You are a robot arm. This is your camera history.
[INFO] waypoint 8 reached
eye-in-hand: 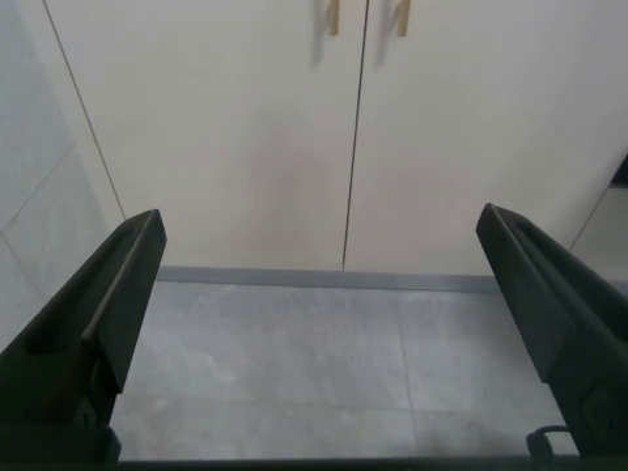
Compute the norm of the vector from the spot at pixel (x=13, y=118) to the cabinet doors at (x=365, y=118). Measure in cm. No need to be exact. 48 centimeters
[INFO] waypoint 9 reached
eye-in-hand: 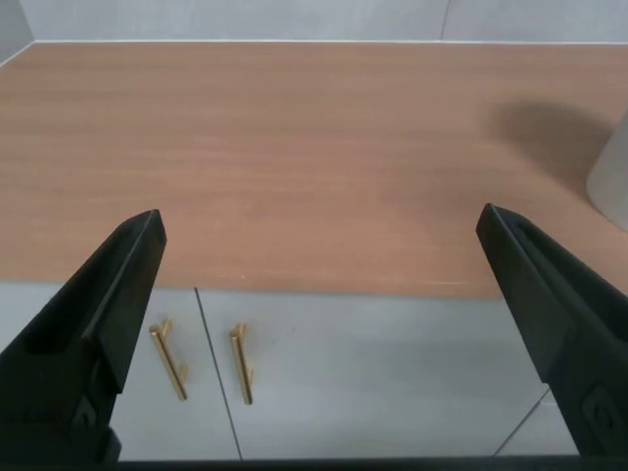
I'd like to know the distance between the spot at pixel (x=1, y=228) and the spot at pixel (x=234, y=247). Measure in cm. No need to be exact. 24 centimeters
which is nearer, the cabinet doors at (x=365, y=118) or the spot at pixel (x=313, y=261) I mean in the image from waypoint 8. the cabinet doors at (x=365, y=118)
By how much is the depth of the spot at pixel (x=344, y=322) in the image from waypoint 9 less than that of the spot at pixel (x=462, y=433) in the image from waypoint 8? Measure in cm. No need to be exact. 35 centimeters
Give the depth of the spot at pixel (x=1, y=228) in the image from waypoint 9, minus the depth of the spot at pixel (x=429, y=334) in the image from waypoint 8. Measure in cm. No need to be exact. -51 centimeters
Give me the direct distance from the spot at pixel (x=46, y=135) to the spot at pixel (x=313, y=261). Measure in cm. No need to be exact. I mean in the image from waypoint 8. 51 centimeters
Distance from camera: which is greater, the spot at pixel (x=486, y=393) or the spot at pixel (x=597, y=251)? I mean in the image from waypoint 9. the spot at pixel (x=486, y=393)
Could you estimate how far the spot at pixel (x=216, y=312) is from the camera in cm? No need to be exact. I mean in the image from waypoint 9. 43 centimeters
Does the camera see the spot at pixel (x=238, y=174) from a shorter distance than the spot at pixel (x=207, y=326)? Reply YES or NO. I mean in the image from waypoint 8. YES
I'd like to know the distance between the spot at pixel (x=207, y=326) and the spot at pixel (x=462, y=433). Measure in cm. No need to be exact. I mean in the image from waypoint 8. 54 centimeters
